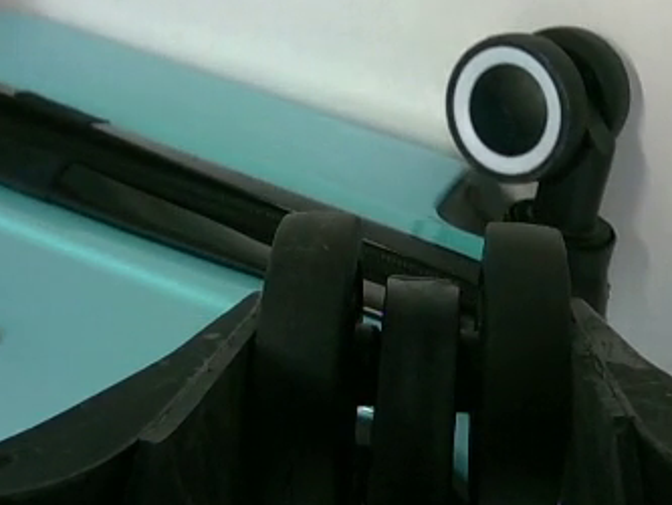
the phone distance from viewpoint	phone not found
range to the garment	no garment visible
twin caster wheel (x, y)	319,340
